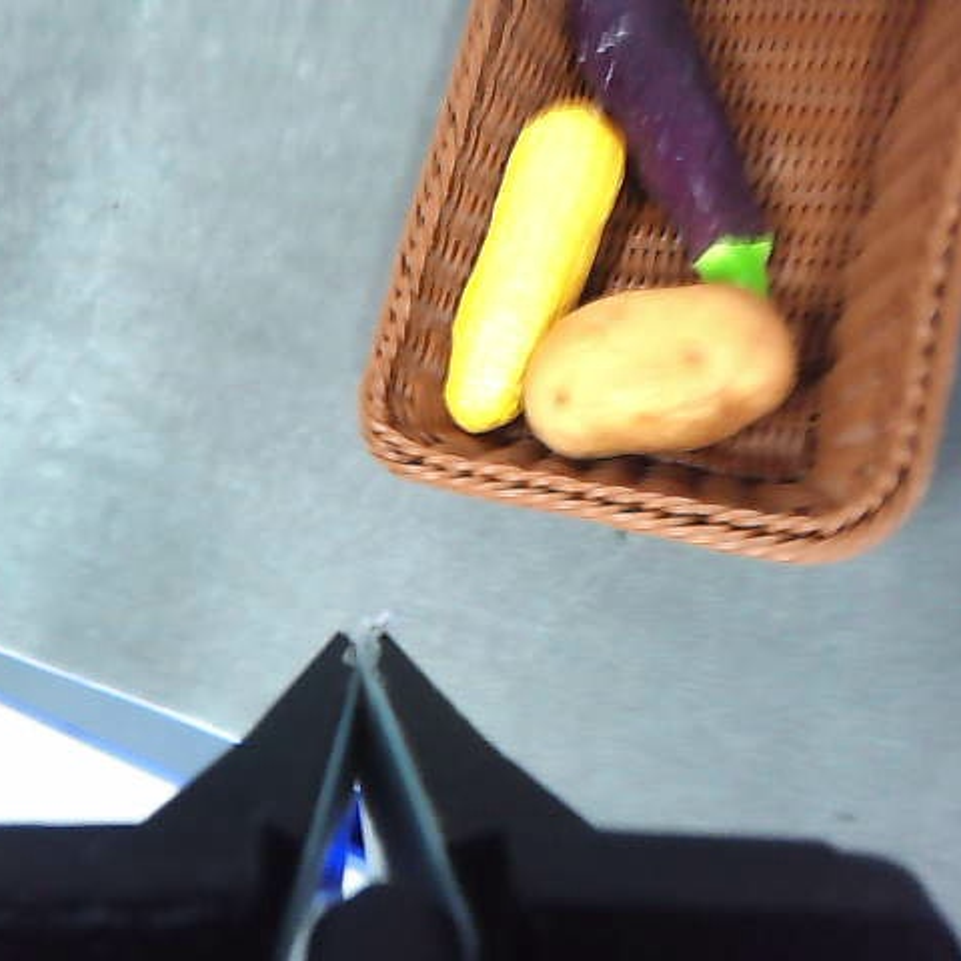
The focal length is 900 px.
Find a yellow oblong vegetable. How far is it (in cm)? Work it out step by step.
Position in the image: (535, 263)
Endpoints: (474, 433), (588, 102)
Span in the image = sqrt((588 - 474)^2 + (433 - 102)^2) = 350 px
Real span: about 13.7 cm
Distance from the camera = focal length * real span / span in the image = 900 * 13.7 / 350 = 35.2 cm
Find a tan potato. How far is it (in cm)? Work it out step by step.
Position in the image: (657, 369)
Endpoints: (523, 379), (795, 362)
Span in the image = sqrt((795 - 523)^2 + (379 - 362)^2) = 273 px
Real span: about 9.1 cm
Distance from the camera = focal length * real span / span in the image = 900 * 9.1 / 273 = 30.0 cm
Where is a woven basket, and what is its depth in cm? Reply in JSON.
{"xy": [887, 461], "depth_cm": 26.9}
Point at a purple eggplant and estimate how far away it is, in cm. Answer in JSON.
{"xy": [667, 121], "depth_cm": 34.5}
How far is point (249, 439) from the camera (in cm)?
44.4
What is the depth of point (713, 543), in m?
0.29
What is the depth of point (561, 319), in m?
0.34
